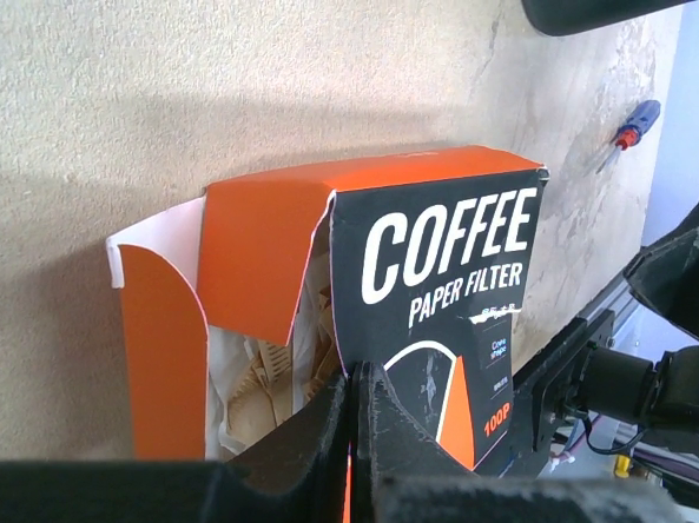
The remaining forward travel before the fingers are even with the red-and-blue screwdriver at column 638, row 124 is 32.8 centimetres.
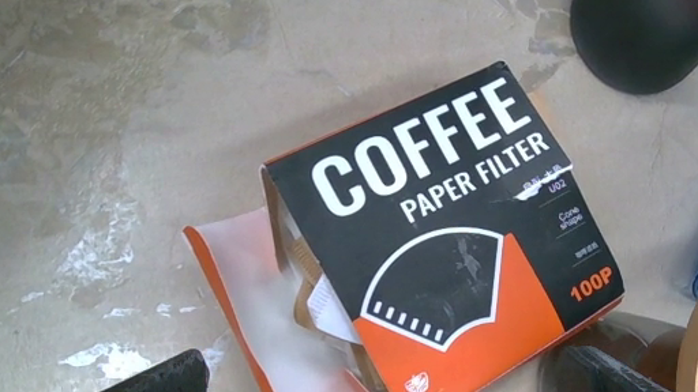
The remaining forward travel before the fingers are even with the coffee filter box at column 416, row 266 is 9.1 centimetres.
